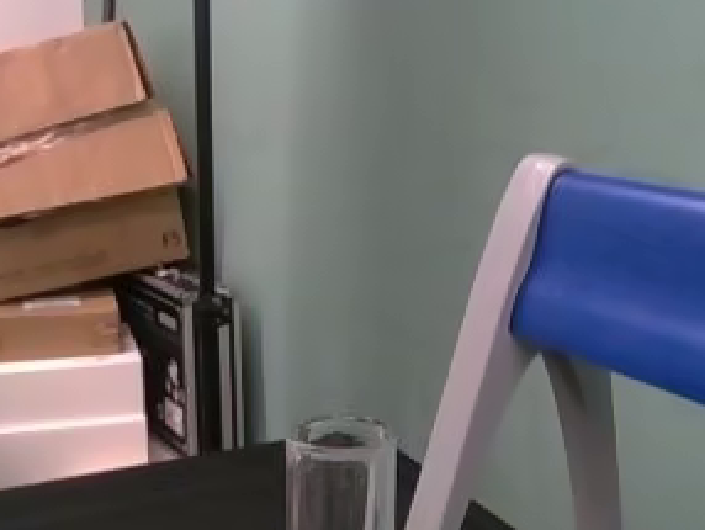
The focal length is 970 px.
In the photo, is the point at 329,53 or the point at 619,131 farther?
the point at 329,53

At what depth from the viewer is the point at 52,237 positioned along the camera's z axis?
69.51 inches

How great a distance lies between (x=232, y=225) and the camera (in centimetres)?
175.7

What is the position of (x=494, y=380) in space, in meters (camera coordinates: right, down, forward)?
(0.058, 0.048, 0.407)

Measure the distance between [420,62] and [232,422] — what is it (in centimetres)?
83.3

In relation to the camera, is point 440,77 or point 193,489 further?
point 440,77

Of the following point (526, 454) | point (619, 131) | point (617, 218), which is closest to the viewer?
point (617, 218)

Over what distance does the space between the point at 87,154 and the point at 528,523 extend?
1050mm

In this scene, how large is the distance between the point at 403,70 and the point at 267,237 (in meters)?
0.499

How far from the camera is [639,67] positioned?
889 mm

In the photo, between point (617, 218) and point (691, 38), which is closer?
point (617, 218)

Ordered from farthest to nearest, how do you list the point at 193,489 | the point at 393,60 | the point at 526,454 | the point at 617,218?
1. the point at 393,60
2. the point at 526,454
3. the point at 193,489
4. the point at 617,218

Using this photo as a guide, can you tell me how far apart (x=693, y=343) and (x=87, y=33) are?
5.216 feet

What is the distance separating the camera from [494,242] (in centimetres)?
40.9

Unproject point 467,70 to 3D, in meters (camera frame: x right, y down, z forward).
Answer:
(0.127, -0.220, 1.111)

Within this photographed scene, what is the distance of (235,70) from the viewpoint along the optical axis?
166.9 cm

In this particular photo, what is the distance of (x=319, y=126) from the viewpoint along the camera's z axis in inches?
56.25

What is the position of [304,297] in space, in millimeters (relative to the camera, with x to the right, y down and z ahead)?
(-78, 51, 1534)

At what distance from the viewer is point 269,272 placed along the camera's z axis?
5.375ft

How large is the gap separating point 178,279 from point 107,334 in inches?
6.51

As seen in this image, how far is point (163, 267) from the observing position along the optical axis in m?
1.879

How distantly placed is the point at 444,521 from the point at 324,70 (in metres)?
1.064

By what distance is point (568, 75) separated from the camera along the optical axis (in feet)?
3.178
